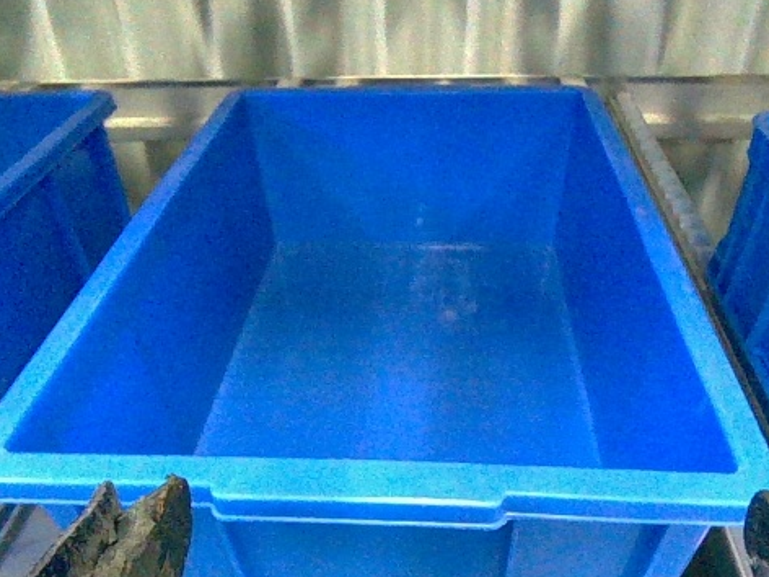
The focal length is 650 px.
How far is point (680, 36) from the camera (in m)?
1.30
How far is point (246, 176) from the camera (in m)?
0.63
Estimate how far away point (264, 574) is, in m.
0.33
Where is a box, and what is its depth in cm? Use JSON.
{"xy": [417, 354], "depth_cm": 58.3}
